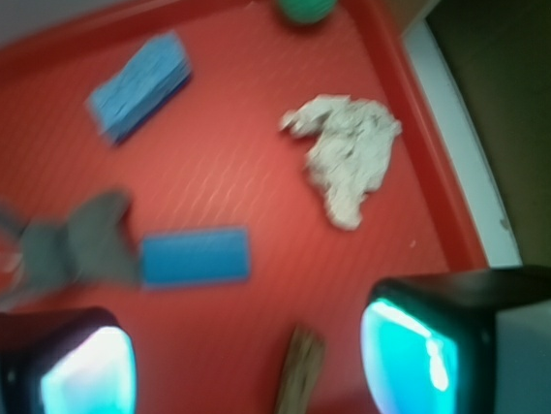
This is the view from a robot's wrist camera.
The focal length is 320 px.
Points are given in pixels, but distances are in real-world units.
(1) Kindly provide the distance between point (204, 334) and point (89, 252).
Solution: 3.6 inches
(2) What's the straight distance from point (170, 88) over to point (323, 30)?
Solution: 4.9 inches
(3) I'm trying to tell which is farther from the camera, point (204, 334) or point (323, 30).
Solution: Point (323, 30)
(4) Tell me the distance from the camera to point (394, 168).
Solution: 9.4 inches
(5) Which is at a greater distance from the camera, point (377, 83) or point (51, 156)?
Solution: Point (377, 83)
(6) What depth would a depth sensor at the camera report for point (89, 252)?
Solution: 7.6 inches
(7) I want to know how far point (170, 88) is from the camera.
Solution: 8.8 inches
